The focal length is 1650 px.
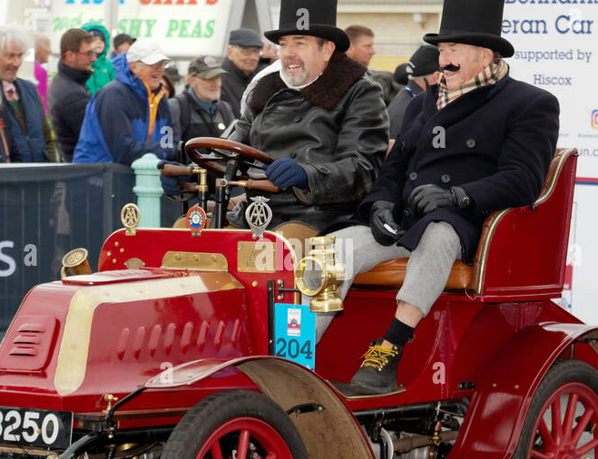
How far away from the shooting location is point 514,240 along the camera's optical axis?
6.60 m

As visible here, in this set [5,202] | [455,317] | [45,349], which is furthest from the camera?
[5,202]

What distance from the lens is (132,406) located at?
556cm

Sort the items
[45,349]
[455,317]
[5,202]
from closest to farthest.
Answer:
[45,349] < [455,317] < [5,202]

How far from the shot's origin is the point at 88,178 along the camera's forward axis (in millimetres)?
11921

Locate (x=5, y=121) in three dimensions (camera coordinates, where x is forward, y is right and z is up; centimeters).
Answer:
(1210, -214, 79)

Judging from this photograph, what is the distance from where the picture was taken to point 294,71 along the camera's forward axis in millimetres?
6877

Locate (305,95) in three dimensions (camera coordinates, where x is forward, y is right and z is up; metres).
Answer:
(6.90, 0.03, 0.56)

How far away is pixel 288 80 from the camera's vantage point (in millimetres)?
6915

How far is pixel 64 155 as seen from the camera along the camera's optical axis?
13323 mm

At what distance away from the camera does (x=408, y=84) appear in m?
12.4

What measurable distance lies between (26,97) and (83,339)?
7.14 m

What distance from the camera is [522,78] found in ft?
36.6

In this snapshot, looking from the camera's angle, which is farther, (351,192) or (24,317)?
(351,192)

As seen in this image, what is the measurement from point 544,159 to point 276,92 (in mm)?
1206

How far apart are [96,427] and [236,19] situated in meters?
20.8

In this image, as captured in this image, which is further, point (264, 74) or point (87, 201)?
point (87, 201)

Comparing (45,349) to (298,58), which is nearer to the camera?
(45,349)

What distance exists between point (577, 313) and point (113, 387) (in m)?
6.12

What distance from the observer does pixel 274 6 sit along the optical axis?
146 ft

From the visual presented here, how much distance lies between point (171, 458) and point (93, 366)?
0.53 meters

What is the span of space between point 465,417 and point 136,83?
646 cm

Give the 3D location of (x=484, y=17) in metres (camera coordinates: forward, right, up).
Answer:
(6.94, 0.78, 0.89)
